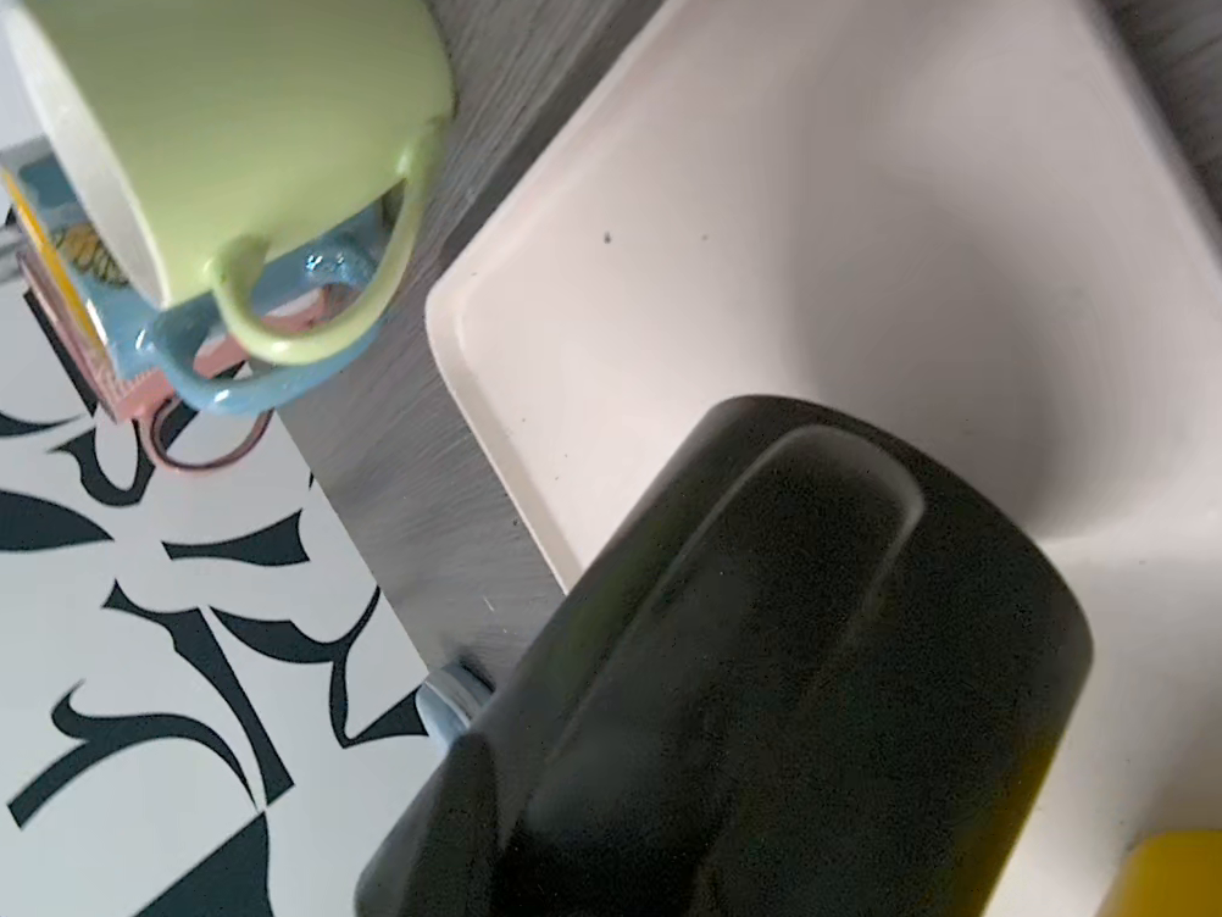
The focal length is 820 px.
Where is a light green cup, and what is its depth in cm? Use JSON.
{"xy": [242, 83], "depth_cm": 21.4}
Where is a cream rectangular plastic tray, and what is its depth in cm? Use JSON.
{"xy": [860, 200], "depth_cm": 16.6}
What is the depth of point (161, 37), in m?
0.205
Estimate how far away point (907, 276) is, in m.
0.166
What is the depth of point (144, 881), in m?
0.632
